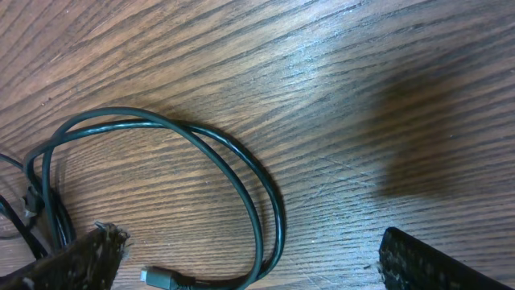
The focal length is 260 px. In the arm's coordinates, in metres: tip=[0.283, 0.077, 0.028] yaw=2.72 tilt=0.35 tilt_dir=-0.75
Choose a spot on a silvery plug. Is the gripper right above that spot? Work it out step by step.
Silvery plug: at (157, 277)
Where the gripper would land: (279, 193)
Error right in the image ≈ -0.083 m
Error up in the image ≈ -0.080 m
Image right, in the arm's axes = (cos(yaw), sin(yaw)) = (cos(2.72), sin(2.72)) = (-0.912, 0.409)
Image up, in the arm's axes = (-sin(yaw), cos(yaw)) = (-0.409, -0.912)
Move = error right × image right + error up × image up = -0.083 × (-0.912, 0.409) + (-0.080) × (-0.409, -0.912) = (0.108, 0.039) m
Goal = tip + move = (0.283, 0.077) + (0.108, 0.039) = (0.391, 0.116) m
Distance to move = √(0.108² + 0.039²) = 0.115 m
Lined up (within 0.02 m)? 0.115 ≥ 0.02, so no
